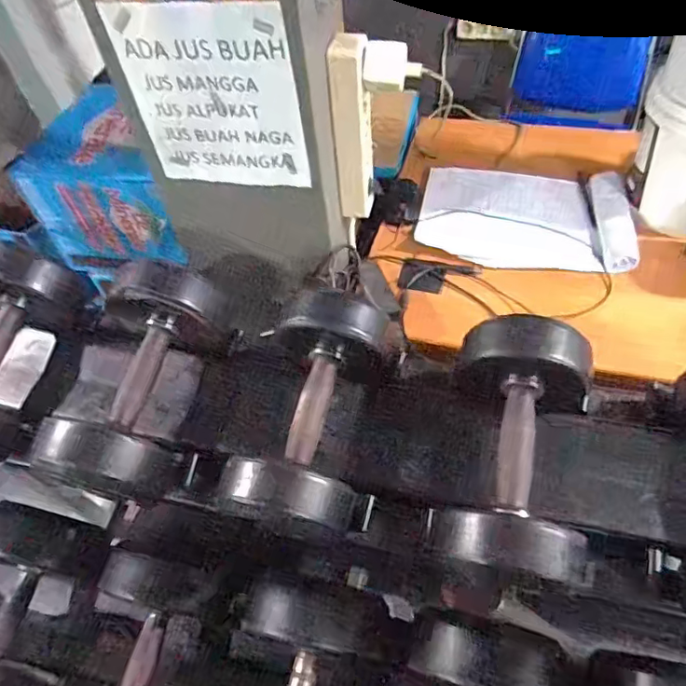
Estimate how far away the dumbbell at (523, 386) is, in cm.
54.5
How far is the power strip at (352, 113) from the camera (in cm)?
77.9
